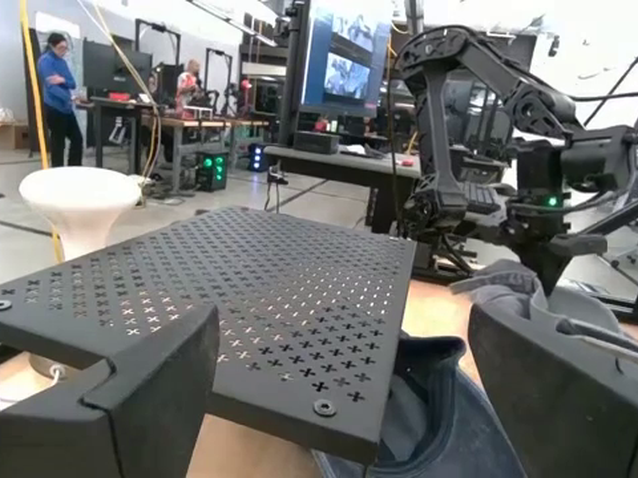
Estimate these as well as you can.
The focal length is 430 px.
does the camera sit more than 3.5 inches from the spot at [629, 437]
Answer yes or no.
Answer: no
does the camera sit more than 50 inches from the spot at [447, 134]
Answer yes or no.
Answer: no
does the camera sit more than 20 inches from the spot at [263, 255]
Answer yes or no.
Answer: no
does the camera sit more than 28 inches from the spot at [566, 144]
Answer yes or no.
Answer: no
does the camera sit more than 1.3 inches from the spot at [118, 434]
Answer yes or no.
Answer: yes
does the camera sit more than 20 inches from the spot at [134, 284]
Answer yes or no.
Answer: no
